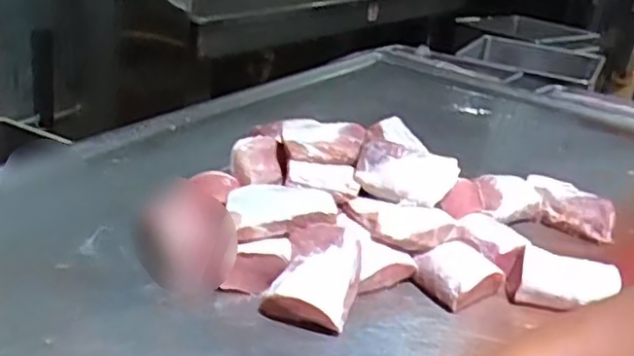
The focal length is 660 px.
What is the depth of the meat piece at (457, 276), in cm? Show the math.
Opposite edges: (426, 252), (485, 298)
True span ≈ 12.1 cm
Span in the image = sqrt((485 - 426)^2 + (298 - 252)^2) = 75 px
Depth = focal length * true span / span in the image = 660 * 12.1 / 75 = 106.5 cm
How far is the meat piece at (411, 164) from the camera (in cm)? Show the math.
Opposite edges: (367, 130), (450, 189)
True span ≈ 18.4 cm
Span in the image = sqrt((450 - 367)^2 + (189 - 130)^2) = 102 px
Depth = focal length * true span / span in the image = 660 * 18.4 / 102 = 119.1 cm
